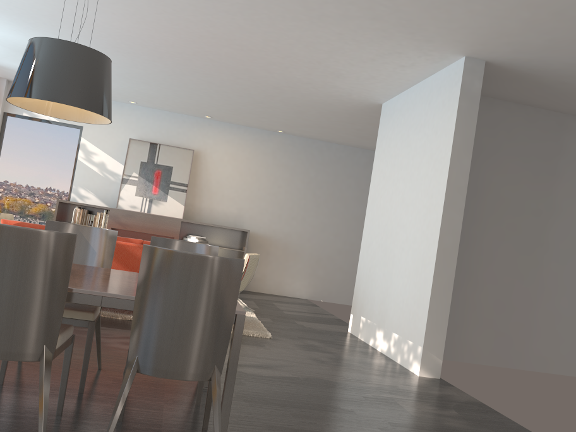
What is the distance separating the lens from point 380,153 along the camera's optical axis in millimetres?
7494

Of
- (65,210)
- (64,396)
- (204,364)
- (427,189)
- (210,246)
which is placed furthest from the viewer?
(65,210)

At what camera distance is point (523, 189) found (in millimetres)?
6800

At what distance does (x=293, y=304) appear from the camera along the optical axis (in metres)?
9.73

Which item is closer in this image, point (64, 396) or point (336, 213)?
point (64, 396)

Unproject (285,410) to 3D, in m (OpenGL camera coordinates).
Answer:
(-0.01, -1.26, -3.63)

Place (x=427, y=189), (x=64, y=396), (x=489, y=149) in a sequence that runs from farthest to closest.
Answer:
1. (x=489, y=149)
2. (x=427, y=189)
3. (x=64, y=396)

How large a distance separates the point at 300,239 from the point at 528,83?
19.2 feet

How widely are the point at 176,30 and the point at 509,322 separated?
510 cm

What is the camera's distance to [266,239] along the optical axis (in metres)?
10.9

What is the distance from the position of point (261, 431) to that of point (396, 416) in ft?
3.89

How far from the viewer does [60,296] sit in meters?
2.47

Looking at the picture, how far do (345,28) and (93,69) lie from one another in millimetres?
2958

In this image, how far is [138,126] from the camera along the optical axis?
10.5m

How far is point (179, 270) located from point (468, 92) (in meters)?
4.08

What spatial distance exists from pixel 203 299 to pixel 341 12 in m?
3.38

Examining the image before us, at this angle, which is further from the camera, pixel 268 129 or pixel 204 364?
pixel 268 129

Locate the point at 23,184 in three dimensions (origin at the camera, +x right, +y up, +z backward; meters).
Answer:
(-4.85, 0.58, -10.13)

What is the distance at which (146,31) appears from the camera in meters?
6.22

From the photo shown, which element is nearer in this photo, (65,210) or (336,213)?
(65,210)

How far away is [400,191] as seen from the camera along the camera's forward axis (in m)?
6.61

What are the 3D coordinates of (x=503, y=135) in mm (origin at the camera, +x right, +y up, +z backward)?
(2579, 964, -6758)
